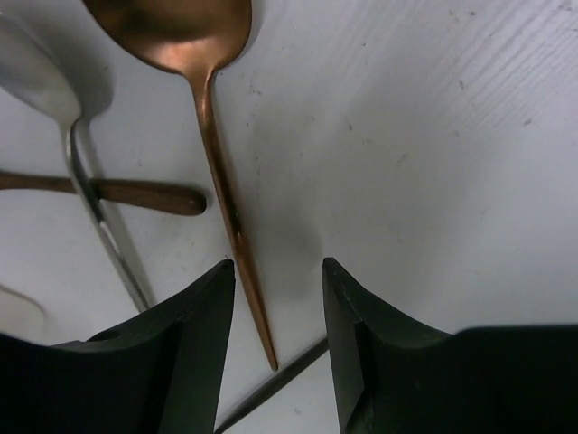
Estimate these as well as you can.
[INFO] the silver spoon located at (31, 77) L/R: left
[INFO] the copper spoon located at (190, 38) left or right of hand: left
